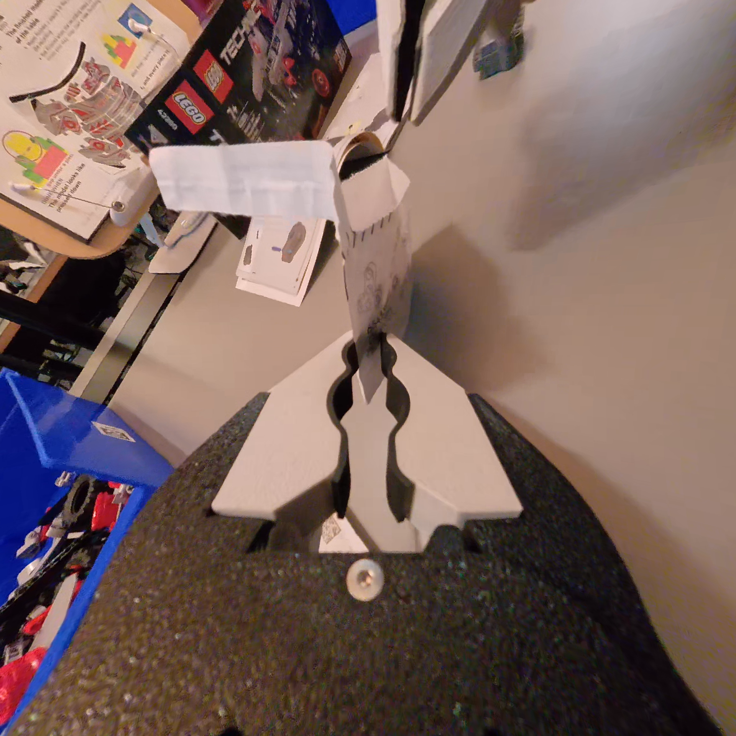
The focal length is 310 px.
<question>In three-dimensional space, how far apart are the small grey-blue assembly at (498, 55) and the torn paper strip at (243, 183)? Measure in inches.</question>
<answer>11.6 in.</answer>
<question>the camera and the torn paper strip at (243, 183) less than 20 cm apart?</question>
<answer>Yes.</answer>
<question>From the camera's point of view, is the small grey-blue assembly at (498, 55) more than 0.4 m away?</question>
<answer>No.</answer>
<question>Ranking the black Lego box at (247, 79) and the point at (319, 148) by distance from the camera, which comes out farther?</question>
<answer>The black Lego box at (247, 79).</answer>
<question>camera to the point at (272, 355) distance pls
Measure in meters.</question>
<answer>0.276 m.</answer>
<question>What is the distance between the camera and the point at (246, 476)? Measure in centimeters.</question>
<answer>7.1 cm.</answer>
